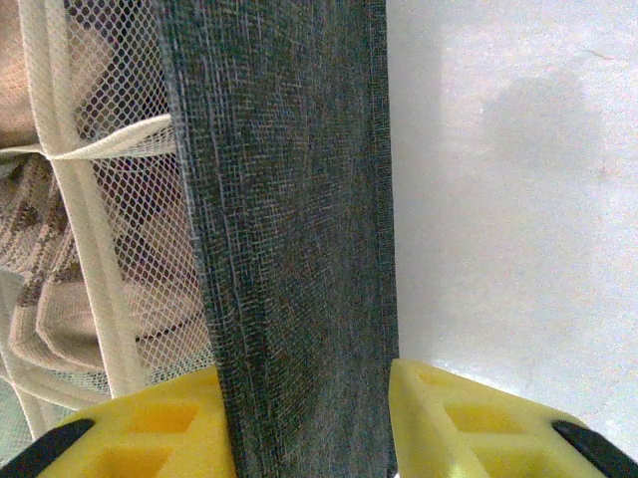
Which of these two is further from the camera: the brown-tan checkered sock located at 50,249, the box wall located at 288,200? That's the brown-tan checkered sock.
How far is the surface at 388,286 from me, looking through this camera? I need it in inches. 6.0 in, roughly.
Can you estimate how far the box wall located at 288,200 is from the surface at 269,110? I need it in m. 0.017 m or so.
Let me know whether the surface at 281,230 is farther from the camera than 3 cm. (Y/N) Y
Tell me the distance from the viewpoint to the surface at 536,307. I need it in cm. Estimated at 13.8 cm.
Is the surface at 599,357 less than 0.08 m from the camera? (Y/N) N
